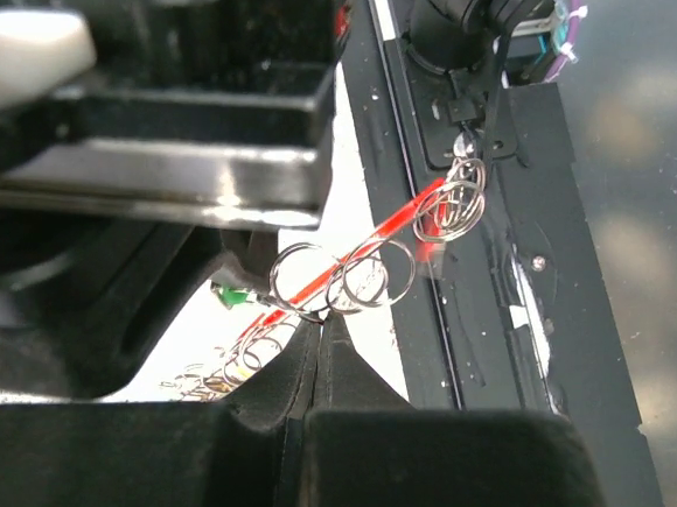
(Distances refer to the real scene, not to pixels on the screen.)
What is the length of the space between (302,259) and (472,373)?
0.15 meters

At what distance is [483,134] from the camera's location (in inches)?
13.56

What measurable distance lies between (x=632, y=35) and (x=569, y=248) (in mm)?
187

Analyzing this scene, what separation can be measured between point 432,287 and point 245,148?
0.31 m

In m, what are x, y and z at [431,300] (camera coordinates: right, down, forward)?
(0.068, 0.034, 0.332)

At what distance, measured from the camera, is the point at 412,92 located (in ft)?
1.16

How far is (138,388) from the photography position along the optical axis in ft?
1.03

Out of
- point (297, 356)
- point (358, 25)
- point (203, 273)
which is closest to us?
point (203, 273)

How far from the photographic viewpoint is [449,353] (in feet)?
1.07

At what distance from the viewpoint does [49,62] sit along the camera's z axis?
0.116 ft

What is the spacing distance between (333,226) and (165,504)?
0.31 metres

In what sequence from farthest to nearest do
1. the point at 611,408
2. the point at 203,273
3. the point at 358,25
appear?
the point at 358,25 > the point at 611,408 > the point at 203,273

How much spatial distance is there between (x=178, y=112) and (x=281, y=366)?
7.4 cm

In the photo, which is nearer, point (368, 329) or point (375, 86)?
point (368, 329)

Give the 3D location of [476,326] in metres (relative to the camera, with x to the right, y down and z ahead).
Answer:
(0.100, 0.053, 0.329)

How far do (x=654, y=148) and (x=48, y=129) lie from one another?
42.2 centimetres

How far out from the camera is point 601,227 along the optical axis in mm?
341

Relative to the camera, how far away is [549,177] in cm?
34.4

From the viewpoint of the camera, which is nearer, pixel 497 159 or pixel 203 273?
pixel 203 273

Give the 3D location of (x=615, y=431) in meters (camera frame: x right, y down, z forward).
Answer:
(0.198, 0.127, 0.316)

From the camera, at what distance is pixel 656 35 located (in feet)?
1.20

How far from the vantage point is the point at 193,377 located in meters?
0.32

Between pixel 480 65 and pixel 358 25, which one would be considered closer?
pixel 480 65
